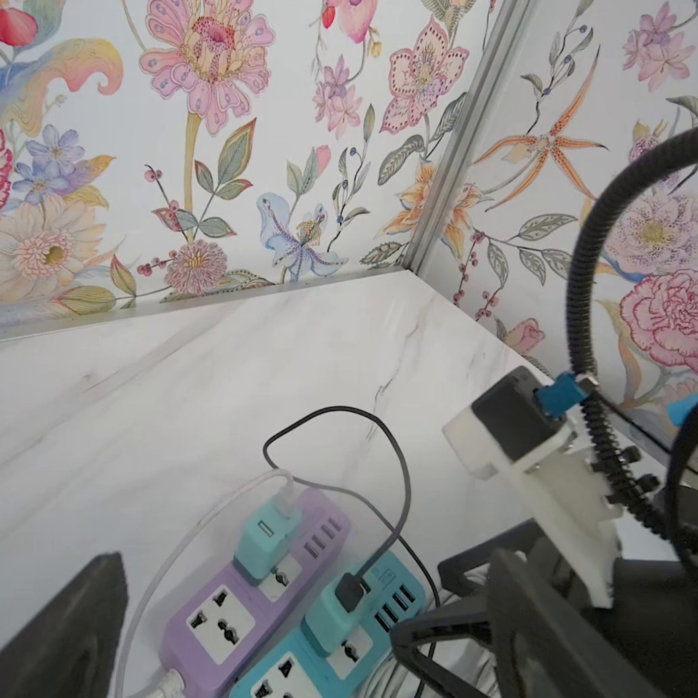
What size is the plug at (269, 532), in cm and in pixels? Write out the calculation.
Real span ≈ 5.2 cm
Edge pixels: (240, 567), (293, 505)
Apparent span = √((293 − 240)² + (567 − 505)²) = 82 px
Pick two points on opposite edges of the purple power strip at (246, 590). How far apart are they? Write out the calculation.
Real span ≈ 5.1 cm
Edge pixels: (221, 569), (281, 620)
Apparent span = √((281 − 221)² + (620 − 569)²) = 79 px
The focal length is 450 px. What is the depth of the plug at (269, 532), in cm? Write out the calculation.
Depth = focal length × real span / apparent span = 450 × 5.2 / 82 = 28.5 cm
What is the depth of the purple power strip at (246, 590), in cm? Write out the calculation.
Depth = focal length × real span / apparent span = 450 × 5.1 / 79 = 29.1 cm
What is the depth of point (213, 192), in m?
0.58
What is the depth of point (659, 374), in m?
0.64
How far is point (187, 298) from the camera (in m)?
0.64
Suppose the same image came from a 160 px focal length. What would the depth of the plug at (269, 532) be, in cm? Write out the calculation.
Depth = focal length × real span / apparent span = 160 × 5.2 / 82 = 10.1 cm
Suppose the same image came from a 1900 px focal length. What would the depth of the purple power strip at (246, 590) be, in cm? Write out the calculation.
Depth = focal length × real span / apparent span = 1900 × 5.1 / 79 = 122.7 cm
